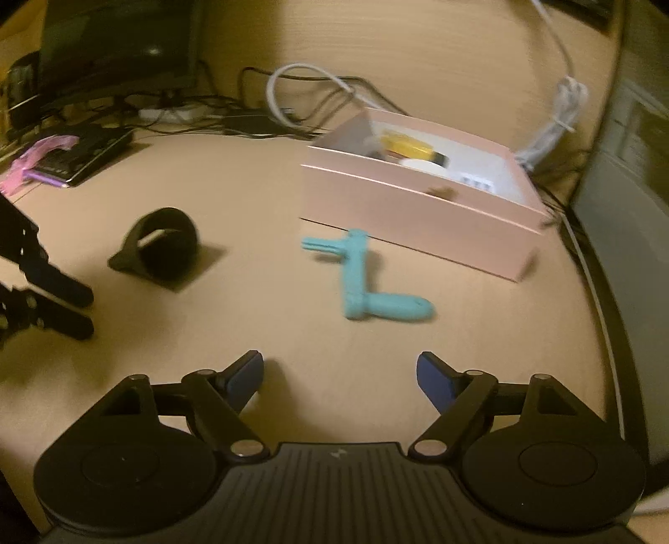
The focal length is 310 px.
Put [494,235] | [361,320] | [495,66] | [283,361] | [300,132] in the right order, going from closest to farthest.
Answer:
[283,361] → [361,320] → [494,235] → [495,66] → [300,132]

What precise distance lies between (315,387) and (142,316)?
11.8cm

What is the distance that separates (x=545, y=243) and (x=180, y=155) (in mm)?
474

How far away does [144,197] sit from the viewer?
0.892ft

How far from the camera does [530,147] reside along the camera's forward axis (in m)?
0.325

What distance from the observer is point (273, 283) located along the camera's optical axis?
202mm

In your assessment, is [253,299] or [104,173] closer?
[253,299]

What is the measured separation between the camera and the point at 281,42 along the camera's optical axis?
38.7 centimetres

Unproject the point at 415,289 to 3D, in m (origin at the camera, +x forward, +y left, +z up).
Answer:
(0.212, -0.054, -0.003)

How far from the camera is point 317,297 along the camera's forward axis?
19.8cm

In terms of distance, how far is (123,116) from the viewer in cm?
45.9

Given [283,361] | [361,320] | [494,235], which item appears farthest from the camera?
[494,235]

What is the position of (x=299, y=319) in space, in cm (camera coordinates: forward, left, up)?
(18.3, 2.3, -2.0)

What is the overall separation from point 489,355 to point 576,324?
110mm

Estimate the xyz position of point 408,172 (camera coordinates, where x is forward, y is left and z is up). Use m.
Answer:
(0.209, -0.051, 0.082)

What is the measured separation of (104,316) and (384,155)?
0.979 feet

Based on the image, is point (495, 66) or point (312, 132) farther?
point (312, 132)

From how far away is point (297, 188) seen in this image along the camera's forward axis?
30.4cm

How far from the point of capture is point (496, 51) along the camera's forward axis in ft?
0.935

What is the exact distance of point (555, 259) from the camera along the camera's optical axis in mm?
271

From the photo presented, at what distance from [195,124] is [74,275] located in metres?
0.411

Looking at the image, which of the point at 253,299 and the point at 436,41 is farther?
the point at 436,41

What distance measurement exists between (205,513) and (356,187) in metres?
0.223
